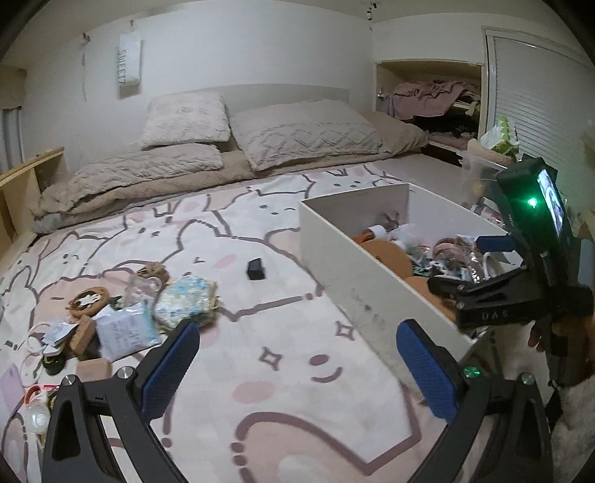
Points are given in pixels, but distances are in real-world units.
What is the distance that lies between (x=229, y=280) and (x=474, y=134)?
1457 mm

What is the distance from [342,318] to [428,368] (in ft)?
0.778

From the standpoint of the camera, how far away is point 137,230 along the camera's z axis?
21.05 inches

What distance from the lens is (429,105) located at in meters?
1.029

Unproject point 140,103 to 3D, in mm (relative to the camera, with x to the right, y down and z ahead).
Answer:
(-772, -700, 831)

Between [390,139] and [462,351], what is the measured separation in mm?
1186

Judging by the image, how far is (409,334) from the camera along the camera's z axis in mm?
92

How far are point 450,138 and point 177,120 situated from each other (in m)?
1.415

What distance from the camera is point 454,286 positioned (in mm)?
165

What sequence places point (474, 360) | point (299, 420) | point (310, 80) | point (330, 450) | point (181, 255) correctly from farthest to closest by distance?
point (310, 80)
point (181, 255)
point (474, 360)
point (299, 420)
point (330, 450)

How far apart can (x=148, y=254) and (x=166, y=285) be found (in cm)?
15.5

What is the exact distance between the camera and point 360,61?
1200 millimetres

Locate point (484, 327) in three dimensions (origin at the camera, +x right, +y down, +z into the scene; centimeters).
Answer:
(14.7, 6.4, 13.1)

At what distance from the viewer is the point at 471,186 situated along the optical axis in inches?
19.08

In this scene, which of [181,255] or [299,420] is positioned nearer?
[299,420]

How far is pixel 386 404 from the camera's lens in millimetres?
189

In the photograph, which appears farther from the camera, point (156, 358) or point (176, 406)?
point (176, 406)

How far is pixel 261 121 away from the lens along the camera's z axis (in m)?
0.939

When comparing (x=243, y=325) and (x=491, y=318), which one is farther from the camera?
(x=243, y=325)

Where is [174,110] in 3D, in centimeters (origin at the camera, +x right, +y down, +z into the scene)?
(-51.3, -56.3, 78.8)

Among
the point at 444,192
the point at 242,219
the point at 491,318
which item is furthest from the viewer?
the point at 444,192

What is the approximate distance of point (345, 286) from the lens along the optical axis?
0.288 m

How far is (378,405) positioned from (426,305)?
0.396 ft
